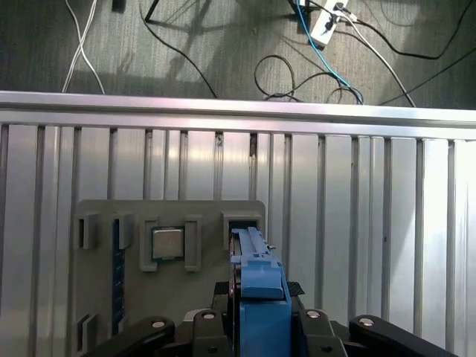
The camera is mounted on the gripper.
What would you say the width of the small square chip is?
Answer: Around 3.4 centimetres
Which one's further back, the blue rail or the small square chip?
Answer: The small square chip
